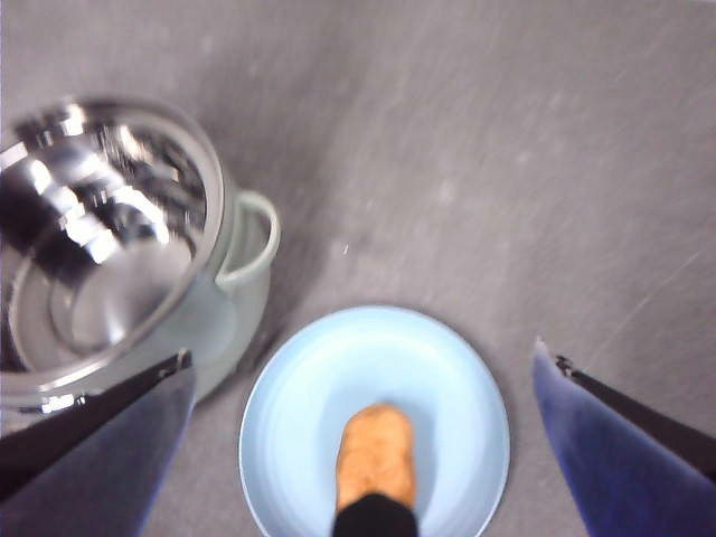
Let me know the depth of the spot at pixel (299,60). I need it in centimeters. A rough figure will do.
About 56 cm
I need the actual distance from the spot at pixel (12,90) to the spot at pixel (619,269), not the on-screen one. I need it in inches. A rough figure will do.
About 26 in
